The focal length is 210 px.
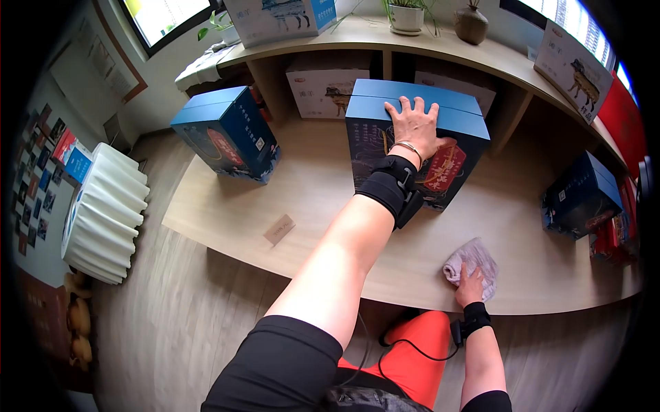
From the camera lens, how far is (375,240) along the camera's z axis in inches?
9.94

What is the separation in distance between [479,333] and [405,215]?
0.31 meters

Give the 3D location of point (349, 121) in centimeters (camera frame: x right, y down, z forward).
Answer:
(3.4, -17.9, 39.4)

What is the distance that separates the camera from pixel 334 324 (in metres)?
0.17

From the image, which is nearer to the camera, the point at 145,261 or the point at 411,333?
the point at 411,333

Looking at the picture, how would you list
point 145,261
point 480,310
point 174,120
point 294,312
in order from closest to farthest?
point 294,312 → point 480,310 → point 174,120 → point 145,261

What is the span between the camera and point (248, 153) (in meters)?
0.64

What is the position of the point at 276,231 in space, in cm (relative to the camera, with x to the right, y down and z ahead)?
(-17.8, 6.4, 64.9)

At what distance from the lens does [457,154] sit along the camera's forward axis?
389mm

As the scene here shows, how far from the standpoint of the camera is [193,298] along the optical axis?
1.06 m

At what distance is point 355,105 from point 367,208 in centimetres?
25.2

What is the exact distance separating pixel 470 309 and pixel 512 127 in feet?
2.15

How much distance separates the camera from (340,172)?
0.85 metres

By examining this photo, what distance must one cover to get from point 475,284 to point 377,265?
0.29 m

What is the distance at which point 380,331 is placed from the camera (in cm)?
83.9

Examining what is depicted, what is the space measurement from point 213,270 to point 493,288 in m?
1.39

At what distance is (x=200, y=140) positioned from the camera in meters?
0.59

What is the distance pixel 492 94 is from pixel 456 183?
43.5 cm

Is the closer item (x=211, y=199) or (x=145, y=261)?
(x=211, y=199)

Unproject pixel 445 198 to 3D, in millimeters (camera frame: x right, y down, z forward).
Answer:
(331, -37, 555)

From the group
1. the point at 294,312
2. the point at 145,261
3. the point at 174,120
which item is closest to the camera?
the point at 294,312

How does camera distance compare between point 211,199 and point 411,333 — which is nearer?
point 411,333

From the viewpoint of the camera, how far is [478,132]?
324 millimetres
